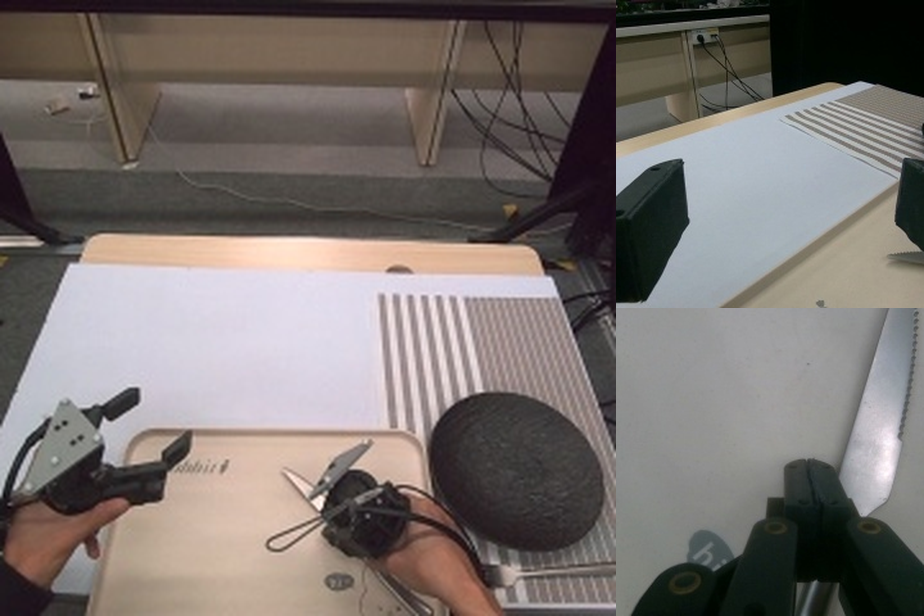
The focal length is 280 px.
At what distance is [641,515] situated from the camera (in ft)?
0.39

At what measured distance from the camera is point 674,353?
125mm

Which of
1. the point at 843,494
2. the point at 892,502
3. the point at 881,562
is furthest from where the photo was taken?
the point at 892,502

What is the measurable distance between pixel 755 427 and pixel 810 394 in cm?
2.7

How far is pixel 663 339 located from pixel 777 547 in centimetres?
11.0

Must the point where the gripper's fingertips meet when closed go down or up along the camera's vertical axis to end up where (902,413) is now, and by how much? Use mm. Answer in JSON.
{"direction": "up", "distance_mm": 26}

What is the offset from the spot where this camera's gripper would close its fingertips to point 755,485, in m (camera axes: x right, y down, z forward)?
(-0.019, 0.003, 0.003)

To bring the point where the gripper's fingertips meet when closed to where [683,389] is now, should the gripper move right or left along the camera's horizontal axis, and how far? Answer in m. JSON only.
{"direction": "left", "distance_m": 0.051}

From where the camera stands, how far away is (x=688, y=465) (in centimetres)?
12.0

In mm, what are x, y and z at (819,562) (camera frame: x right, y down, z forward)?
(14, 27, 75)

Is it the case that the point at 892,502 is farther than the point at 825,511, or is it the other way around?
the point at 892,502

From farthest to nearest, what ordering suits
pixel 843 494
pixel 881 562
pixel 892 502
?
pixel 892 502 > pixel 843 494 > pixel 881 562

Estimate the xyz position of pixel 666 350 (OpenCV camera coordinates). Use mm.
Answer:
(-46, -50, 126)

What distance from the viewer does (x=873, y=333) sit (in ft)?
0.38

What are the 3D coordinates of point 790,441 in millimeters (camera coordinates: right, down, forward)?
(8, -8, 115)

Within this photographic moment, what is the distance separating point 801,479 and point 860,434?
0.135 feet

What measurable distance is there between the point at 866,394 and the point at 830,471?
0.04 metres

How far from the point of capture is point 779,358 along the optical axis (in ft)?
0.39

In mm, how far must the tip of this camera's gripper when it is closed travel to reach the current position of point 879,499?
31

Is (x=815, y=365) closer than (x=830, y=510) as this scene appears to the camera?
No

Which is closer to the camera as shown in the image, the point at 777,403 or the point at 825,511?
the point at 825,511

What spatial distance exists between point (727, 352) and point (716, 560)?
8.8cm

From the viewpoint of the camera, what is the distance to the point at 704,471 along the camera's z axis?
0.12m

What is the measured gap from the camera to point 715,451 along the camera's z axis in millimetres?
119

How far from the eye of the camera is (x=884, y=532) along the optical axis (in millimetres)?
67

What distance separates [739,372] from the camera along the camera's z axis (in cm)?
12.1
